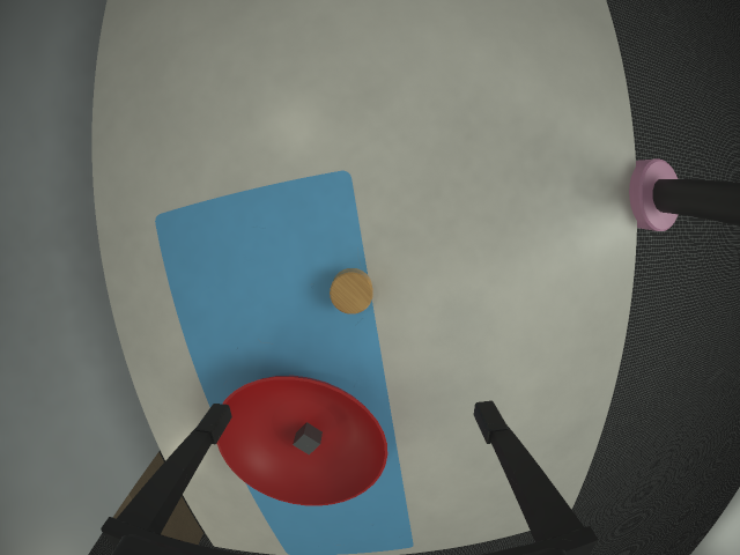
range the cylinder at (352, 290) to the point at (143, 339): 26.8 centimetres
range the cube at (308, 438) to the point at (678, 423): 223.4 centimetres
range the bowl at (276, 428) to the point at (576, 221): 41.7 centimetres
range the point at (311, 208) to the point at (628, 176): 36.9 centimetres
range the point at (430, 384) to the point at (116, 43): 56.5 centimetres
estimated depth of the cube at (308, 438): 34.2 centimetres
